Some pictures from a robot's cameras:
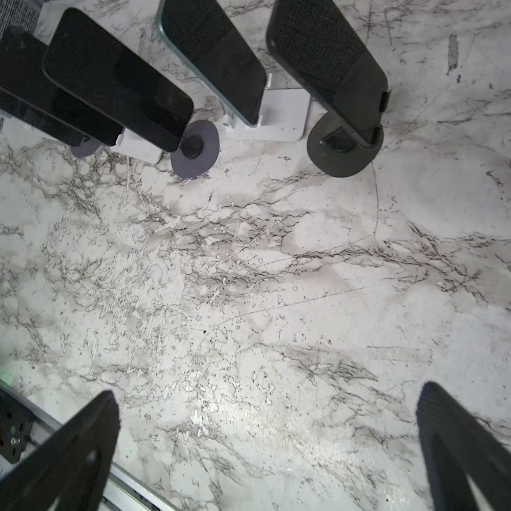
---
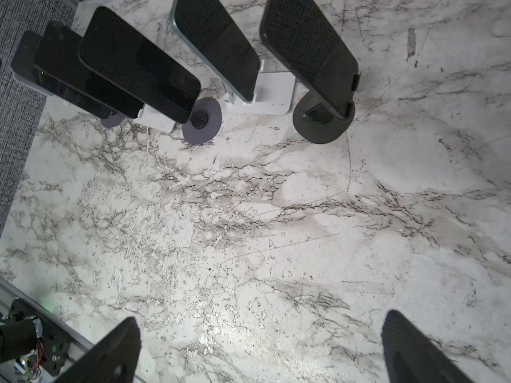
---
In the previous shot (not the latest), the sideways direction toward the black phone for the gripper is left.
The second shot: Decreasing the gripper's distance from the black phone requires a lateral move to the left.
